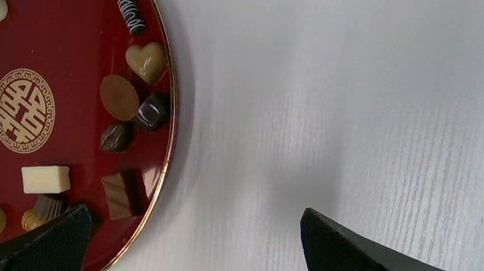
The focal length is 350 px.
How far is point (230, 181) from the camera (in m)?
0.24
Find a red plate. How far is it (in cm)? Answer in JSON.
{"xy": [62, 31], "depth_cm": 27.0}
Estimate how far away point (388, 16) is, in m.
0.20
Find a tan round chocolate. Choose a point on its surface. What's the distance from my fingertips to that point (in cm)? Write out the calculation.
Where the fingertips would meet: at (193, 215), depth ≈ 14.9 cm
Tan round chocolate: at (119, 95), depth ≈ 23.8 cm
Ahead = object depth - fingertip depth = 23.8 - 14.9 = 8.9 cm
Right of the fingertips ≈ -5.3 cm
Down from the fingertips ≈ -7.1 cm
Straight-line distance = sqrt(ahead^2 + right^2 + down^2) = sqrt(8.9^2 + (-5.3)^2 + (-7.1)^2) = 12.6 cm
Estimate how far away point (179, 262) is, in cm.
25.6
